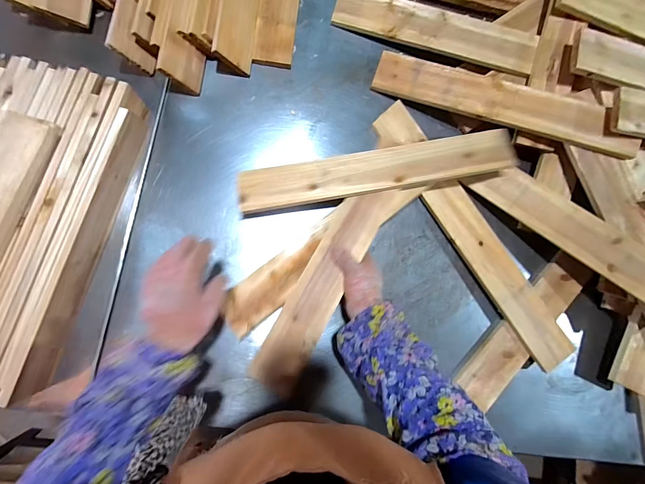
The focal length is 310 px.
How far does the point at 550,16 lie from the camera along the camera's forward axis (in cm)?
59.3

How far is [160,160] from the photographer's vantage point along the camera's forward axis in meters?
0.568

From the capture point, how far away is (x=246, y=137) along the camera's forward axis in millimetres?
597

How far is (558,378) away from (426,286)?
1.052ft

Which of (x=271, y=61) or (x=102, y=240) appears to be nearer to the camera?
(x=102, y=240)

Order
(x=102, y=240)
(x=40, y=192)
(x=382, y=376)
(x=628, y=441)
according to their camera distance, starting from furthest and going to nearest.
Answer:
(x=628, y=441) → (x=102, y=240) → (x=40, y=192) → (x=382, y=376)

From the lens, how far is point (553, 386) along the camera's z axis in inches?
23.78

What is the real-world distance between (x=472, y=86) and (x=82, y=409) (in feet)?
2.522

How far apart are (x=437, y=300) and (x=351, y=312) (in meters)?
0.210

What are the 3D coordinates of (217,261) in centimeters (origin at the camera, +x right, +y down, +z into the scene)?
(-19.2, 3.6, 55.9)

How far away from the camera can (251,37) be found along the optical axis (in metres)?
0.585

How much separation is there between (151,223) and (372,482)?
1.688 feet

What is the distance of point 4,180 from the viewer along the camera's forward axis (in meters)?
0.429

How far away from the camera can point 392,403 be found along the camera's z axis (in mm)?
411

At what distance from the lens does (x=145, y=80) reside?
55.7 cm

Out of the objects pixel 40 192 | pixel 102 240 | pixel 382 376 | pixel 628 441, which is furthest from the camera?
pixel 628 441

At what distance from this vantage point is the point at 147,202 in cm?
55.3

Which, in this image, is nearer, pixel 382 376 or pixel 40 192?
pixel 382 376

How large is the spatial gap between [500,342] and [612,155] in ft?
1.318

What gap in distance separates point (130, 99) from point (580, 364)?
96.8 centimetres

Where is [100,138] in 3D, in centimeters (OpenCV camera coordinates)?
(-34.9, -16.3, 48.2)

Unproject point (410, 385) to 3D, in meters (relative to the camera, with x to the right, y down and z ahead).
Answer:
(0.114, 0.185, 0.395)
